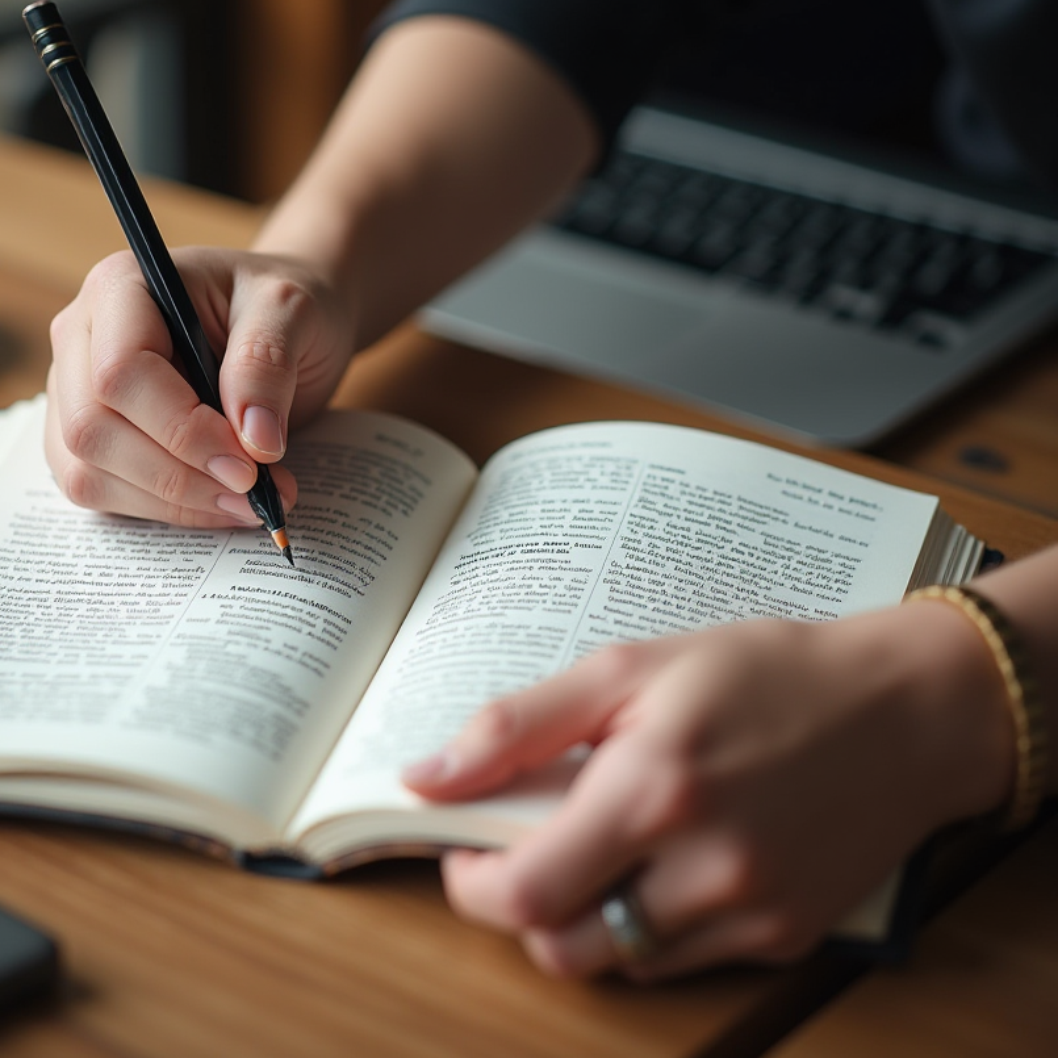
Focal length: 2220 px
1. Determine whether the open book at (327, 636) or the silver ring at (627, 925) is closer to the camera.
silver ring
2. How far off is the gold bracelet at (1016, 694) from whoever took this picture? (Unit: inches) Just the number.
19.5
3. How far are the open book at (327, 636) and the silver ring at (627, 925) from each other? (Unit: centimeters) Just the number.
11.6
